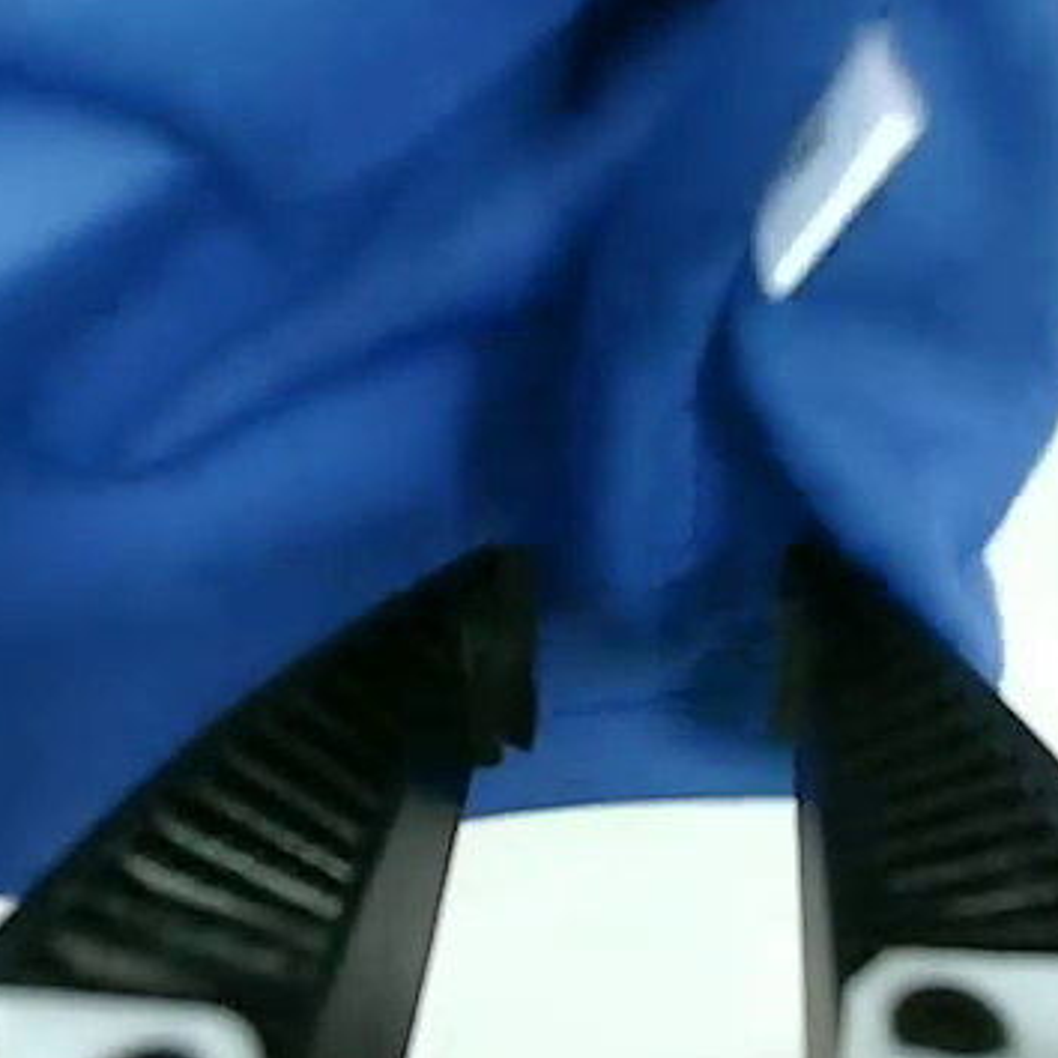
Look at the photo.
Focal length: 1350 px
How much does the small white label seen at (841, 165) measure along its longest side? Reply in plain English.
Approximately 24 millimeters.
How far is the blue shirt seen at (246, 132) from me, looking through this camera? Reply in plain English.
Around 116 millimeters.
